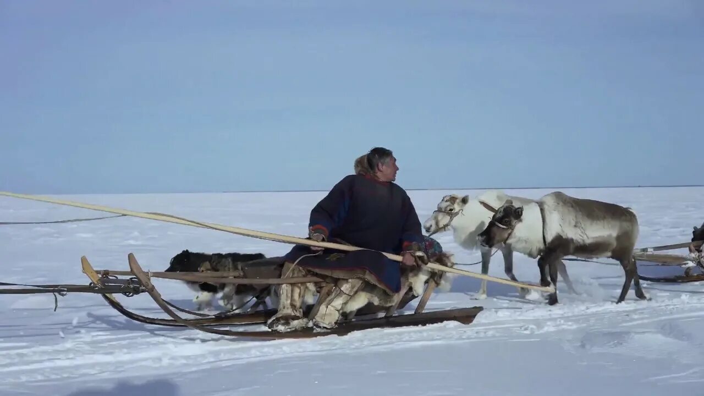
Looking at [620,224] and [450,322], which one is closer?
[450,322]

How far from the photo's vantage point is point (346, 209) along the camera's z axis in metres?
6.18

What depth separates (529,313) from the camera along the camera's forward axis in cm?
745

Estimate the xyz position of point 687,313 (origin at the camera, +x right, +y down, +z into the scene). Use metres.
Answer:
(3.76, 1.30, 7.36)

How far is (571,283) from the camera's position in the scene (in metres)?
9.30

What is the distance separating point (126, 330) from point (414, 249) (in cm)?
296

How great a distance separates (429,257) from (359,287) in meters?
1.05

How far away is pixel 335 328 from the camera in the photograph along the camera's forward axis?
609 cm

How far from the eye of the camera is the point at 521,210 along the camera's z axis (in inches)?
325

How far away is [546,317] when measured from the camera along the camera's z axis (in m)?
7.26

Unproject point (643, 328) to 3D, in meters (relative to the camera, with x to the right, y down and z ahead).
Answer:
(2.90, 1.30, 6.55)

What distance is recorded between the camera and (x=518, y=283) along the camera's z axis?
23.6ft

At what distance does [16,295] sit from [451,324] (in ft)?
19.9

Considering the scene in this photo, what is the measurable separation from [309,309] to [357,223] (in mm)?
1049

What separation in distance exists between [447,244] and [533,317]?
32.1ft

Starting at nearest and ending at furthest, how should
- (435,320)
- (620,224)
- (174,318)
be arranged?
1. (174,318)
2. (435,320)
3. (620,224)

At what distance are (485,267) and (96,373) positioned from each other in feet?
20.4

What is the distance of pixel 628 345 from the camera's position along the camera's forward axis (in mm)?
5863

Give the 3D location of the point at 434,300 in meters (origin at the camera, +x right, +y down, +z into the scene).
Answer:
(1.11, 1.38, 8.84)

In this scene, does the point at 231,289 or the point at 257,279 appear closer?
the point at 257,279

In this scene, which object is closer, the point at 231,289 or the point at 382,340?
the point at 382,340

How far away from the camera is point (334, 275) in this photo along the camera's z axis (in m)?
5.94

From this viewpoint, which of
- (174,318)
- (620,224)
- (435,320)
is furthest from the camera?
(620,224)
